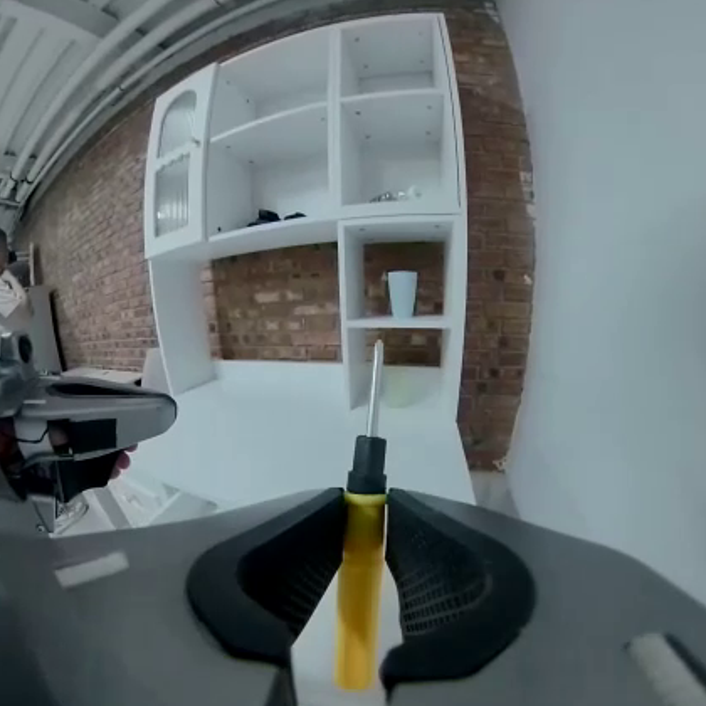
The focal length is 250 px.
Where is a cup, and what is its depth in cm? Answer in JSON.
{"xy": [404, 293], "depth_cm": 66.7}
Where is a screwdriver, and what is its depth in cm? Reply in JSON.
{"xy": [360, 580], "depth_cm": 10.1}
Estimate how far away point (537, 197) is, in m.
0.686
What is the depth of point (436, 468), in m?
0.492
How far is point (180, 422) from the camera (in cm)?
66.9
